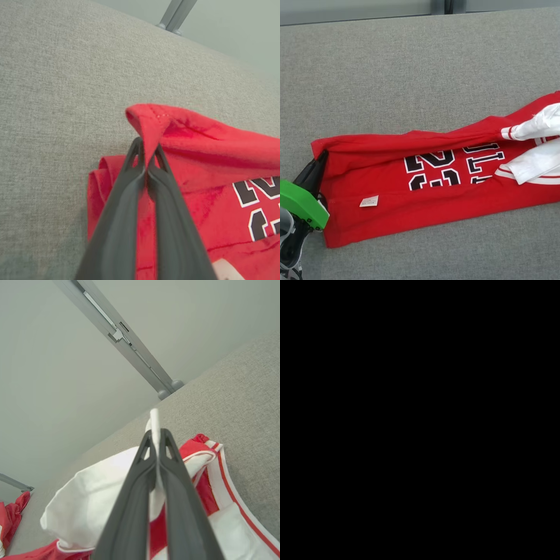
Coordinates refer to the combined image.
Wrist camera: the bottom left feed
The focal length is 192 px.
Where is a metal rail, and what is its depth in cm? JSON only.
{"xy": [135, 354], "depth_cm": 61.6}
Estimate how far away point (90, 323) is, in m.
0.56
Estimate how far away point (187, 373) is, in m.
0.65
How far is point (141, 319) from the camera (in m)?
0.55
